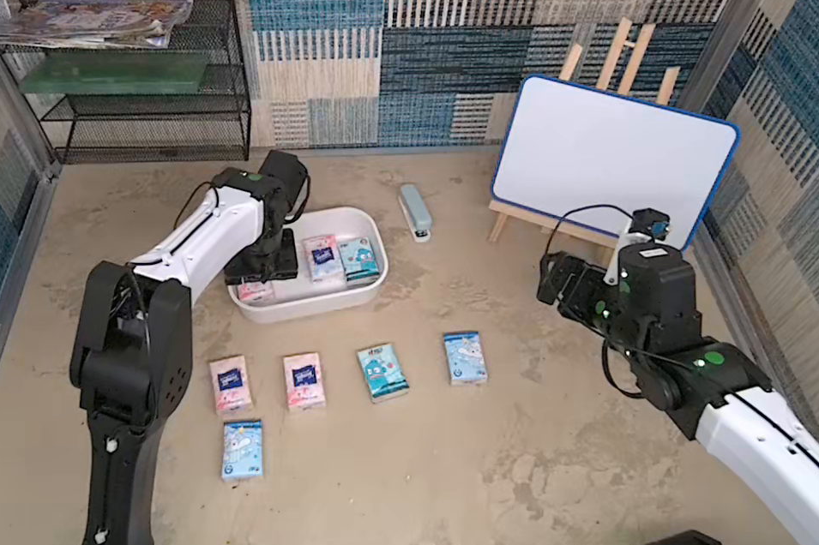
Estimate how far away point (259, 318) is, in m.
0.988
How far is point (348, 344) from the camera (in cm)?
97.3
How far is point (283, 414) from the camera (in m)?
0.908
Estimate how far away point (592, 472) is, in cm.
86.1
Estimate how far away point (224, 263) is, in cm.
67.6
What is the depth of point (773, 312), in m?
0.998
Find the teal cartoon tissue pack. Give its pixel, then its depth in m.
(381, 368), 0.925 m
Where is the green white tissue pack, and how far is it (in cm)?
(358, 256), 104.1 cm
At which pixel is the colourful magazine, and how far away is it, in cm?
(33, 27), 84.4 cm
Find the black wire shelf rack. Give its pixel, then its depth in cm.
(76, 128), 115.7 cm
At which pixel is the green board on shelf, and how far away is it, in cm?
(58, 72), 100.2 cm
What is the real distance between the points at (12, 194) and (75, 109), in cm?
18.7
